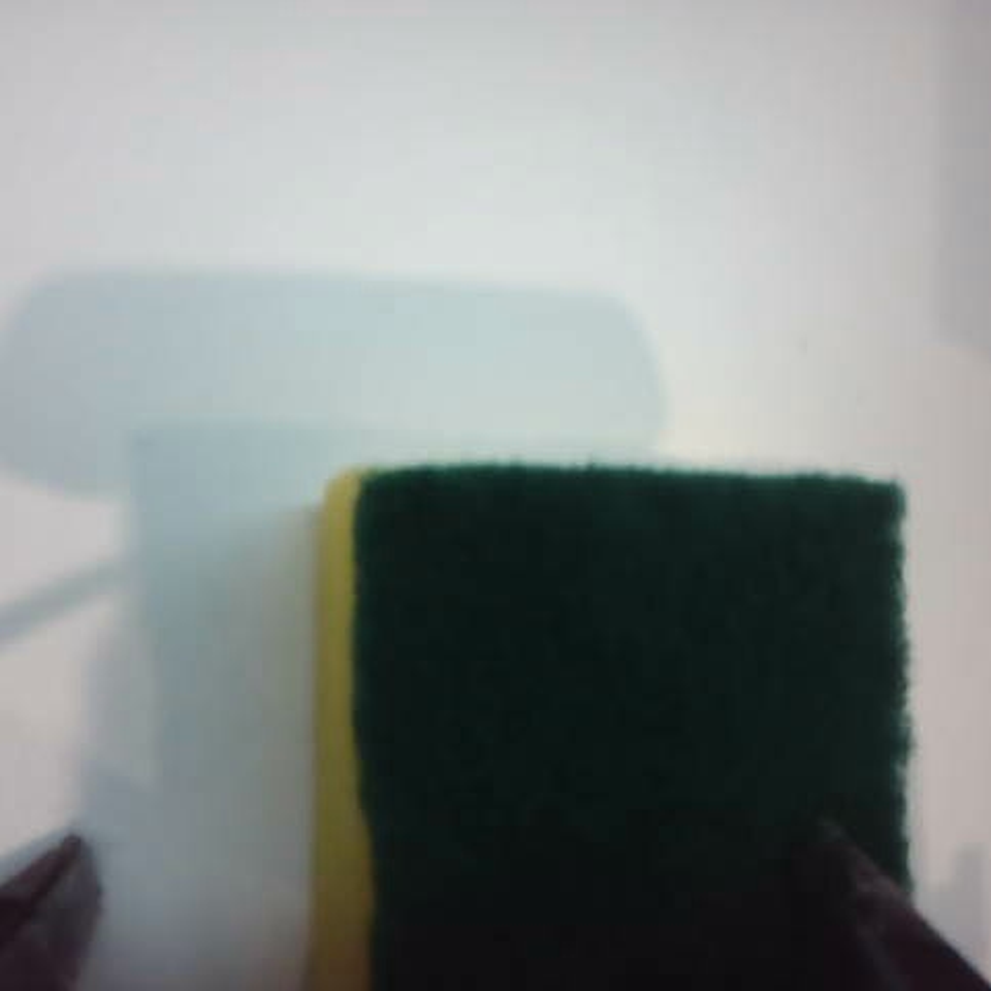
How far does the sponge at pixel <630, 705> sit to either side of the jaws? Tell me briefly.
About 1.8 centimetres right.

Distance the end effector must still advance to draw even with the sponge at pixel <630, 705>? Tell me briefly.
Something like 0.9 centimetres.

